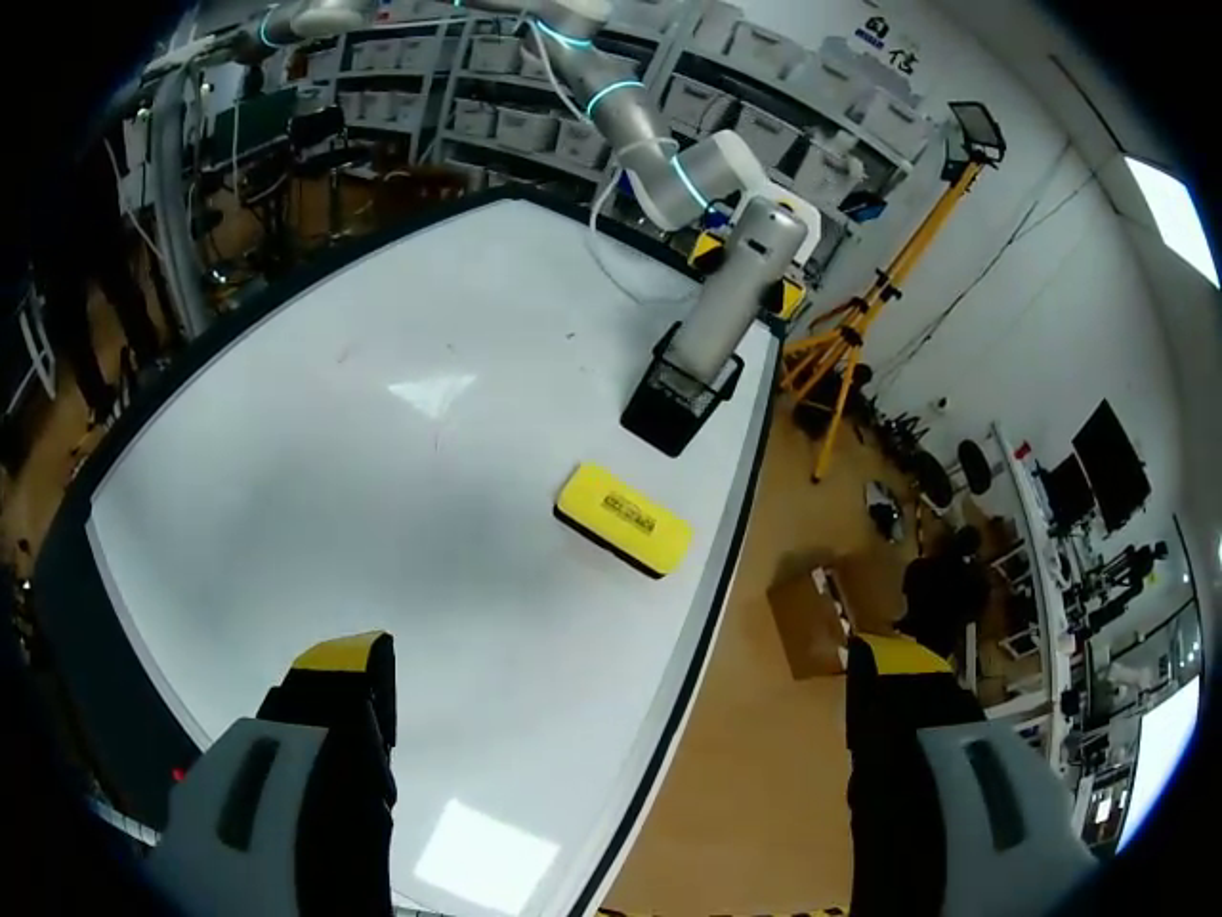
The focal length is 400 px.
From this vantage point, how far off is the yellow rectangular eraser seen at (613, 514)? Approx. 318 mm
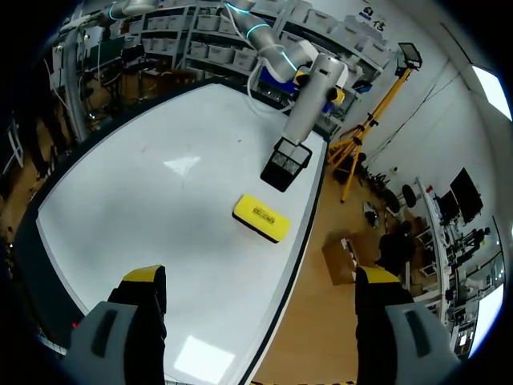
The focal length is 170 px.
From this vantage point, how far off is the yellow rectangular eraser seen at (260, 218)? Approx. 317 mm
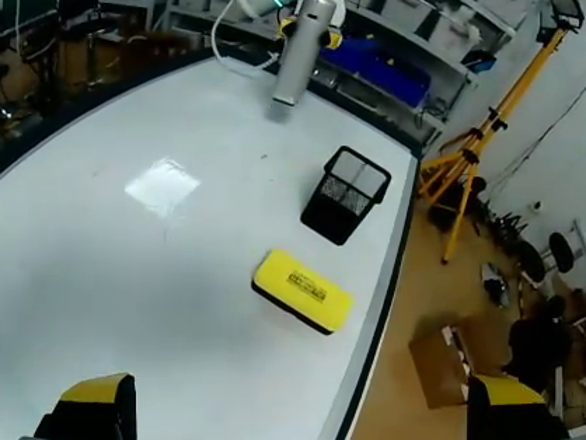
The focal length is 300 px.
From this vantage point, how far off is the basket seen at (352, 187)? Approx. 334 mm
